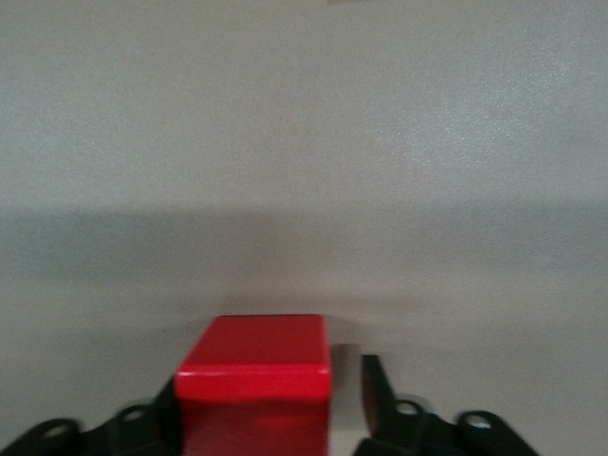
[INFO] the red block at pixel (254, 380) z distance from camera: 11.5 centimeters
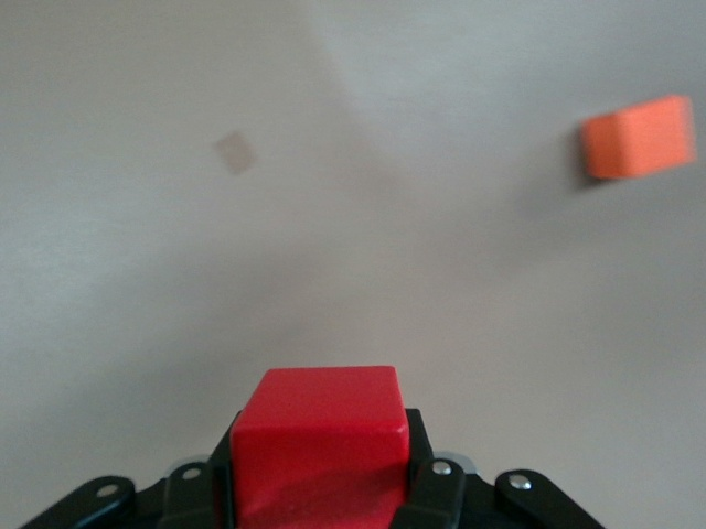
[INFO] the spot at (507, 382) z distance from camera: 40.3 centimeters
